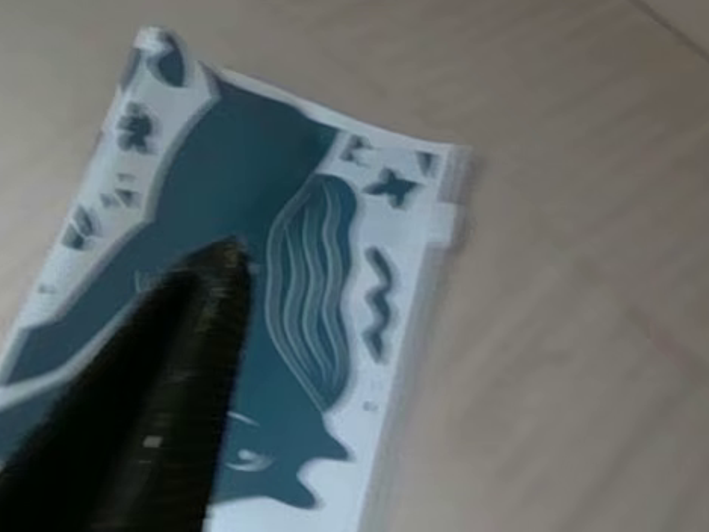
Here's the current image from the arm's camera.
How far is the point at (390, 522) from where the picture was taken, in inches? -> That's 8.6 in.
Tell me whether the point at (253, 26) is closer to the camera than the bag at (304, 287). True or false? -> False.
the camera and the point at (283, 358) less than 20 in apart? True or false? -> True.
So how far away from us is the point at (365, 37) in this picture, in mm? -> That's 312 mm.
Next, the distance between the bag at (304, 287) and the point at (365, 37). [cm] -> It's about 9.9 cm.
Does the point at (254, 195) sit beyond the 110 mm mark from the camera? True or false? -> True.
